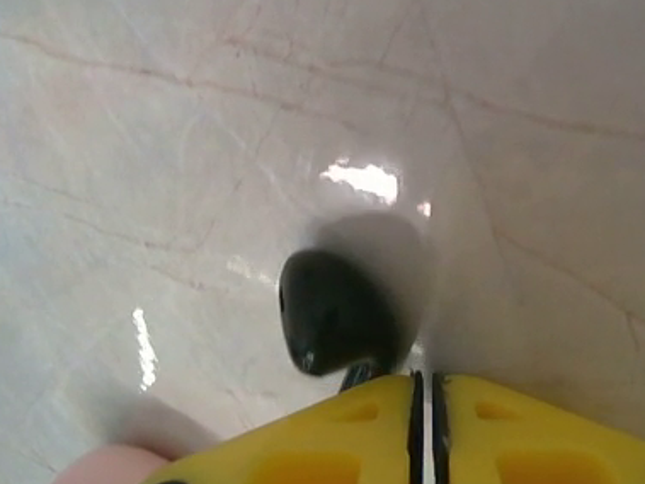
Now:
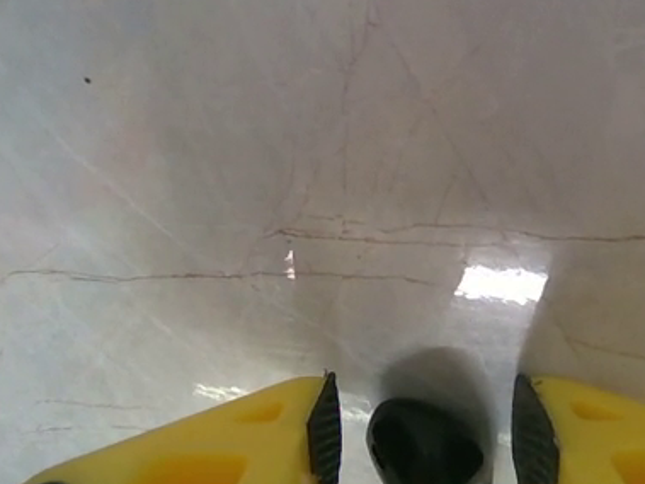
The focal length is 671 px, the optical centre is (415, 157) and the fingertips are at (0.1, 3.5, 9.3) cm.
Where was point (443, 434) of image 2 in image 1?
[350, 298]
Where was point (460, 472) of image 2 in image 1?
[352, 337]
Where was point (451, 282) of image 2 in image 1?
[387, 136]
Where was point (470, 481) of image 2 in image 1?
[361, 350]
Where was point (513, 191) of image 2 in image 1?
[464, 43]
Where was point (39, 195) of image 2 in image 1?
out of view
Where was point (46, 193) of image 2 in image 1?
out of view
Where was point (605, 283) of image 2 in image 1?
[543, 174]
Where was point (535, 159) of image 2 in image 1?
[493, 9]
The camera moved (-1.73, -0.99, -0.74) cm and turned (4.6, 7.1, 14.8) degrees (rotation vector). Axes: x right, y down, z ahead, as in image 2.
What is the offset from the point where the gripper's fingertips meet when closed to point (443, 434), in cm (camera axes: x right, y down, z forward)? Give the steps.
Same point in image 1: (350, 298)
Lens distortion: small
Without the rotation = (350, 298) rotated by (-4.6, -7.1, -14.8) degrees = (310, 381)
Shift in x = 310 - 443 = -133 px
Pixels from centre = 310 - 415 = -105 px
Depth = (focal length * move right - pixels from centre * move ahead) / shift = (671 * (-1.73) - (-105) * (-0.74)) / (-133) = (-1160.83 - 77.7) / (-133) = -1238.53 / (-133) = 9.3 cm
Right of the camera = (x - centre x) * depth / focal length = (443 - 415) * 9.3 / 671 = 0.4 cm
Down from the camera = (y - centre y) * depth / focal length = (434 - 157) * 9.3 / 671 = 3.8 cm
From the fingertips = (right, down, depth) - fingertips = (0.4, 3.8, 9.3) - (0.1, 3.5, 9.3) = (0.3, 0.3, 0.0) cm
Between the fingers? yes
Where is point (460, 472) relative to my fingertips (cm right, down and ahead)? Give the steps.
Same point in image 1: (352, 337)
Lens distortion: small
Without the rotation = (352, 337) rotated by (-4.6, -7.1, -14.8) degrees = (323, 421)
Shift in x = 323 - 460 = -137 px
Pixels from centre = 323 - 415 = -92 px
Depth = (focal length * move right - pixels from centre * move ahead) / shift = (671 * (-1.73) - (-92) * (-0.74)) / (-137) = (-1160.83 - 68.08) / (-137) = -1228.91 / (-137) = 9.0 cm
Right of the camera = (x - centre x) * depth / focal length = (460 - 415) * 9.0 / 671 = 0.6 cm
Down from the camera = (y - centre y) * depth / focal length = (472 - 157) * 9.0 / 671 = 4.2 cm
From the fingertips = (right, down, depth) - fingertips = (0.6, 4.2, 9.0) - (0.1, 3.5, 9.3) = (0.5, 0.7, -0.3) cm
Between the fingers? yes
